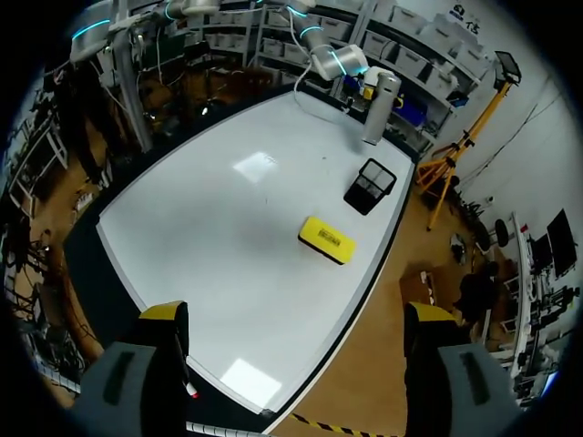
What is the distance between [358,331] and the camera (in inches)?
40.15

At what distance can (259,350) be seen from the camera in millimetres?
267

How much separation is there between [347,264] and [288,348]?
0.20 m

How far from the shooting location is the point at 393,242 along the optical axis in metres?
0.42

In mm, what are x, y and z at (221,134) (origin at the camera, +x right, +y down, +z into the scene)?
(-215, -256, 483)

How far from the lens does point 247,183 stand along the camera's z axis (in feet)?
1.38

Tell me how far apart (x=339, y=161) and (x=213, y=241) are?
389mm

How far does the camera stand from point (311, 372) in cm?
26.2

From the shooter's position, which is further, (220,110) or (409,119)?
(409,119)

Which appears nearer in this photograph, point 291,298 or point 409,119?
point 291,298

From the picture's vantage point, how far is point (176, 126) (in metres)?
1.04

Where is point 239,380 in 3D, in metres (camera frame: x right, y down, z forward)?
(-0.097, 0.266, 0.233)

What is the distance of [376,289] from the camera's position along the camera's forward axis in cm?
117.4

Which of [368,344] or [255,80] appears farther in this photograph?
[255,80]

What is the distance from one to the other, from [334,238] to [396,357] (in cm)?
124.7

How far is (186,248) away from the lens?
0.32m

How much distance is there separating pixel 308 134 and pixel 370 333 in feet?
3.87
